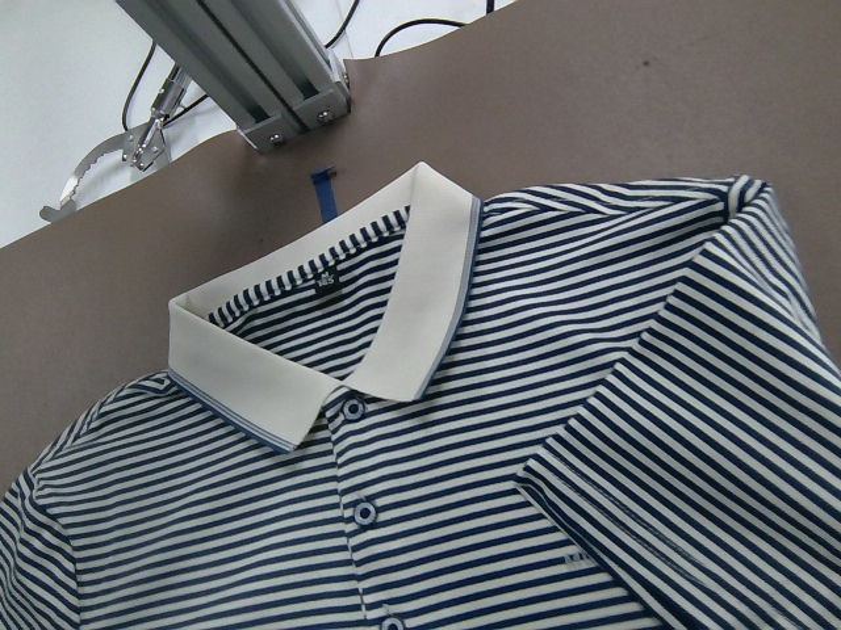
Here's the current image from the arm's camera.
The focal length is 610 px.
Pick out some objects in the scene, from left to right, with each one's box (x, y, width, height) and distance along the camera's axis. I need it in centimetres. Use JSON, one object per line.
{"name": "striped polo shirt", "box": [0, 164, 841, 466], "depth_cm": 28.9}
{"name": "metal clamp", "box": [39, 64, 152, 158], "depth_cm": 54.6}
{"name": "aluminum profile post", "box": [117, 0, 234, 151], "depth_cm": 31.6}
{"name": "blue tape strip", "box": [310, 167, 28, 56], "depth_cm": 35.8}

